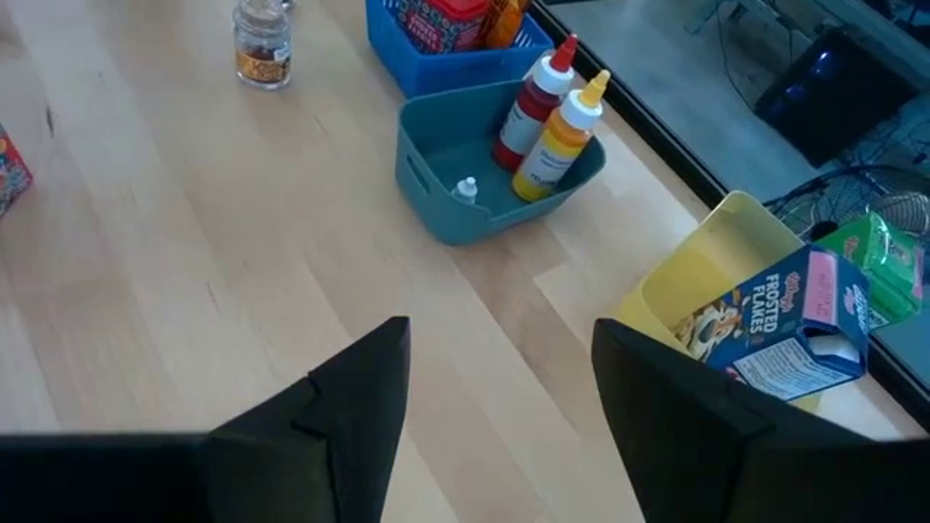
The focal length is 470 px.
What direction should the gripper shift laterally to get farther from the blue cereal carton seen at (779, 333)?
left
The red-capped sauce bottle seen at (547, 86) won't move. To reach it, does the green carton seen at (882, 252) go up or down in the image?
up
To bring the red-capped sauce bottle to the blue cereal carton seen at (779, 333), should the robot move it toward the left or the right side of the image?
right
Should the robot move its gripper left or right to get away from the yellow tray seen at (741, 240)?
left
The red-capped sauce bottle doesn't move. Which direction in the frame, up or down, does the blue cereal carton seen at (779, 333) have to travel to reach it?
up
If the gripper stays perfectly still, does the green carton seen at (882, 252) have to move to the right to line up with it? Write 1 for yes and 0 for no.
0
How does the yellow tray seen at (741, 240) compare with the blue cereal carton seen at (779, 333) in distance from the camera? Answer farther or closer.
farther
